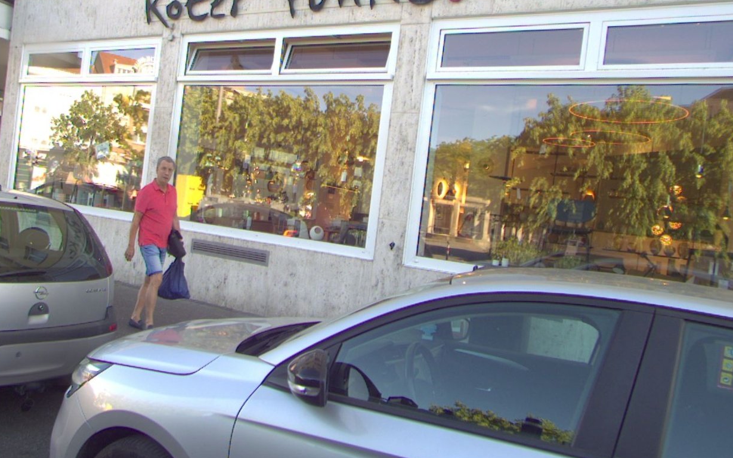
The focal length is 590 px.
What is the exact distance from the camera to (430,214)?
690cm

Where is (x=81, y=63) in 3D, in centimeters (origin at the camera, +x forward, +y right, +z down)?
(868, -444, -248)

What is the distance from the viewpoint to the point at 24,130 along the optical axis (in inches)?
377

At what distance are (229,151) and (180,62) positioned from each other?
11.7 m

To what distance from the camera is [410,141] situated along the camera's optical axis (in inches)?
257

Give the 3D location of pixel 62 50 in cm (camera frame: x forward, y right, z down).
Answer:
(899, -491, -279)

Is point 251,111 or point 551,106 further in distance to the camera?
point 251,111

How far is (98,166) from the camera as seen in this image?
9.18 m

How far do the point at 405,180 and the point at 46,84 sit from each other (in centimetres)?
647

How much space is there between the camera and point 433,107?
644cm

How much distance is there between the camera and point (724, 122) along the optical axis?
12029 millimetres

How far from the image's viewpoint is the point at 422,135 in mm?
6528

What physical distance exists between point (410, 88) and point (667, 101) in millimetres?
2633

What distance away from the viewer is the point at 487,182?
458 inches

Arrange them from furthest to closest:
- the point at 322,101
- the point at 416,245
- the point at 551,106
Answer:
the point at 322,101 → the point at 551,106 → the point at 416,245

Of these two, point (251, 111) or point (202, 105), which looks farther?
point (251, 111)

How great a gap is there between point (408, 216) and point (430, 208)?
433 millimetres

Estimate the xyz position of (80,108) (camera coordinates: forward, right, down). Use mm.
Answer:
(10582, -5428, -2203)

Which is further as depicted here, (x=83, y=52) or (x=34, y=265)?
(x=83, y=52)

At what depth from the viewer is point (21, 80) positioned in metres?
9.41

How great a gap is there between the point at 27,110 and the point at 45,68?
80 centimetres

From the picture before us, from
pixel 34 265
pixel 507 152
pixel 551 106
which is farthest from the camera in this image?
pixel 507 152

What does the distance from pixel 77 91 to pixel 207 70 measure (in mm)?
3644
